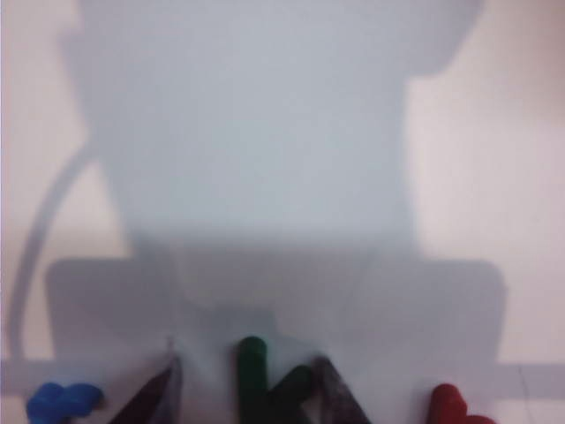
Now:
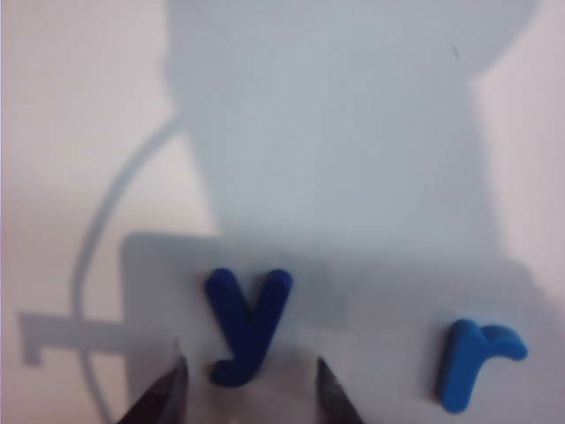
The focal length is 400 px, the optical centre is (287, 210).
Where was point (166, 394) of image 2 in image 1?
on the gripper
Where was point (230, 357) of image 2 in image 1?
out of view
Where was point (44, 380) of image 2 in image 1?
out of view
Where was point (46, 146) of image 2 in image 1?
out of view
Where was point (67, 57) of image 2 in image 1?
out of view
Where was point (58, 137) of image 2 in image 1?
out of view
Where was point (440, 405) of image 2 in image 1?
out of view
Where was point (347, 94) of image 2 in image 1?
out of view
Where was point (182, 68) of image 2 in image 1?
out of view
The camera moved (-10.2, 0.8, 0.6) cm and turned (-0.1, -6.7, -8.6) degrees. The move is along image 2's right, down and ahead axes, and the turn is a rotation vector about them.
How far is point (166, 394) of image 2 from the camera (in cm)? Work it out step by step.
Match in image 1: it moves with the camera, so can't triangulate
Depth ≈ 8.1 cm
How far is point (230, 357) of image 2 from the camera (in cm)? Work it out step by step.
Match in image 1: out of view, so can't triangulate
Depth ≈ 11.3 cm
